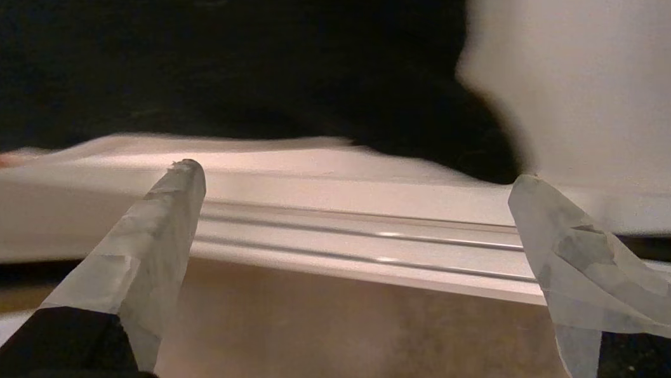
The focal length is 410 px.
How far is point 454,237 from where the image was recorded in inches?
24.06

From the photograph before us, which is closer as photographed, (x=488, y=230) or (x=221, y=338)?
(x=488, y=230)

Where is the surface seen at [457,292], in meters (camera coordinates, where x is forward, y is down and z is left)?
(0.643, 0.162, -0.191)

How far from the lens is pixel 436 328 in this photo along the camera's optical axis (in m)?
0.65

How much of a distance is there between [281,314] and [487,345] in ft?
1.15

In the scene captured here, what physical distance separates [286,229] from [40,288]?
1.509 feet

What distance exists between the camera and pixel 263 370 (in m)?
0.74

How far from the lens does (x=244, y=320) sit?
2.520ft

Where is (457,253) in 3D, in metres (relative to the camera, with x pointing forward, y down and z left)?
(0.609, 0.096, -0.180)

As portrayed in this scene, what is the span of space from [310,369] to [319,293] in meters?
0.13

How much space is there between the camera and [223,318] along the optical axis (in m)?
0.79

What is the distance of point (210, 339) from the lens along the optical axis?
2.582 feet

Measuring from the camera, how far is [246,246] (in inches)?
29.37

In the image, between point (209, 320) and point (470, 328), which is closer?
point (470, 328)

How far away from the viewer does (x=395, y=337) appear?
0.67 metres

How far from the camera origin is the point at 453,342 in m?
0.64

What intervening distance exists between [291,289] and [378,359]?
0.639ft

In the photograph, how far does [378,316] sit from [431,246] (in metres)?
0.16

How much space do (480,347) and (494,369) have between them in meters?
0.04

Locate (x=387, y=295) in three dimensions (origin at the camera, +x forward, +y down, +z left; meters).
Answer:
(0.679, 0.177, -0.086)
